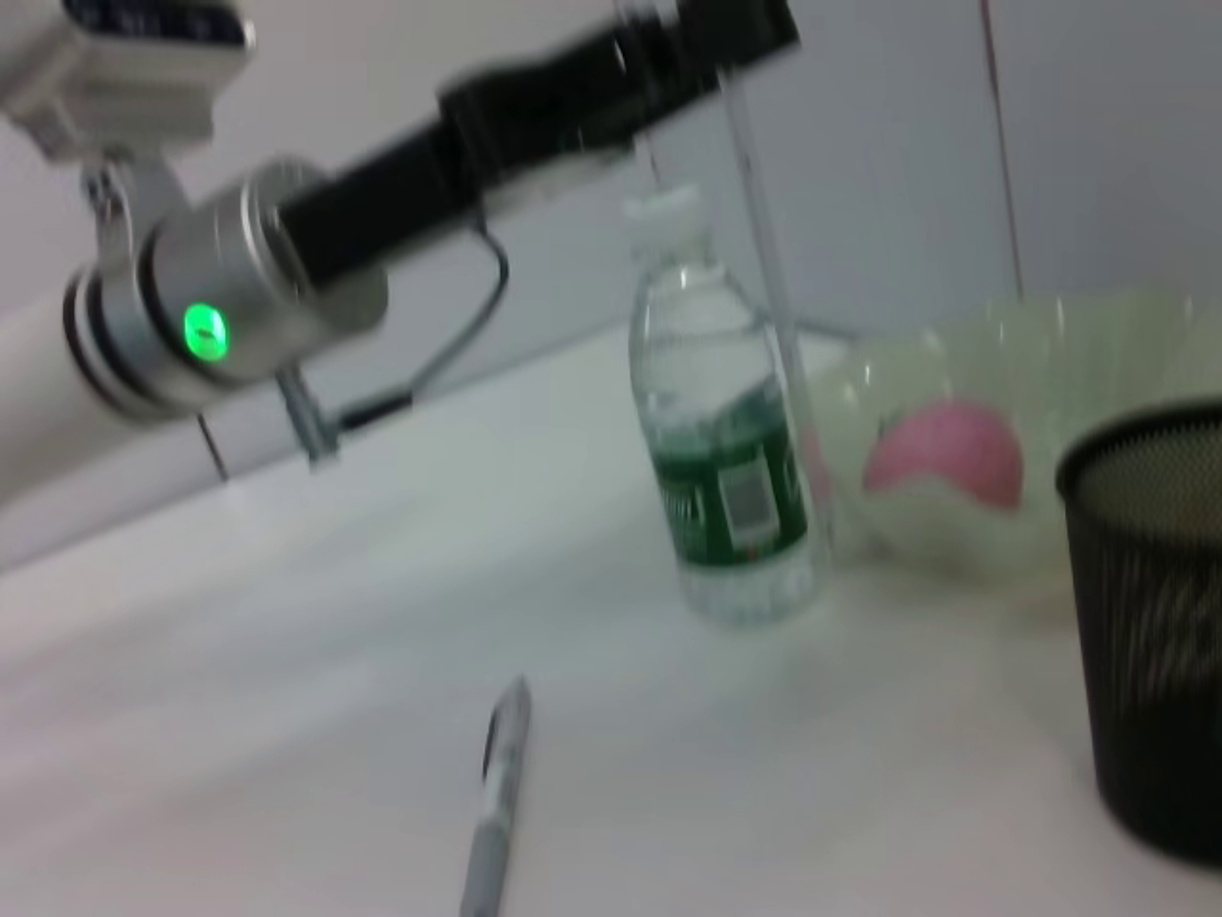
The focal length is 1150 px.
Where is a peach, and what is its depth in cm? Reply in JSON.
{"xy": [944, 455], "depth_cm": 47.4}
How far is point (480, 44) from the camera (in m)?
0.868
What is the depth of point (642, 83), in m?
0.331
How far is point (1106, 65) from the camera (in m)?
0.528
